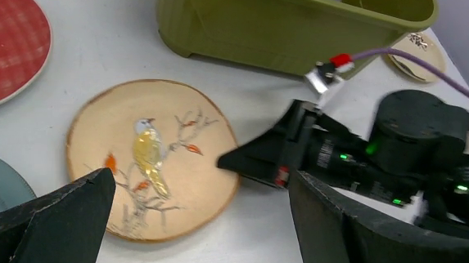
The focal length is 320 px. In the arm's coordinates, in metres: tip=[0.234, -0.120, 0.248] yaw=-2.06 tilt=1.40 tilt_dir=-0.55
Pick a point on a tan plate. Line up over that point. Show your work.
Tan plate: at (156, 131)
Where the gripper would land: (139, 257)
Error right in the picture ~ 0.002 m
Error up in the picture ~ 0.143 m
Picture right, in the arm's axes = (cos(yaw), sin(yaw)) = (cos(-2.06), sin(-2.06)) = (-0.470, -0.883)
Picture up, in the arm's axes = (-sin(yaw), cos(yaw)) = (0.883, -0.470)
Move = error right * picture right + error up * picture up = 0.002 * (-0.470, -0.883) + 0.143 * (0.883, -0.470) = (0.125, -0.069) m
New position = tip + move = (0.234, -0.120) + (0.125, -0.069) = (0.359, -0.189) m
Distance to move = sqrt(0.125**2 + (-0.069)**2) = 0.143 m
Already lined up (within 0.02 m)? 0.143 >= 0.02, so no
